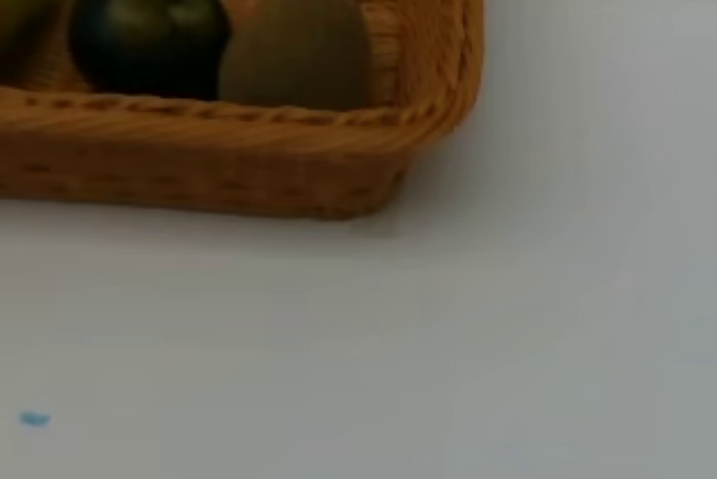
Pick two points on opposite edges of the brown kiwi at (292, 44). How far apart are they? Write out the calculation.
Physical span ~ 5.8 cm
Opposite edges: (230, 44), (369, 44)
Span in pixels = 369 - 230 = 139 px
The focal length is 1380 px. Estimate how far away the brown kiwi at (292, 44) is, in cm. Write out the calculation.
Distance = focal length * physical span / span in pixels = 1380 * 5.8 / 139 = 57.6 cm
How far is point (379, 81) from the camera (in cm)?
63.7
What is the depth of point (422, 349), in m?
0.543
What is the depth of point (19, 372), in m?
0.524
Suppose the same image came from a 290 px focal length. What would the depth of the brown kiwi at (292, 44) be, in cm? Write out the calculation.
Distance = focal length * physical span / span in pixels = 290 * 5.8 / 139 = 12.1 cm
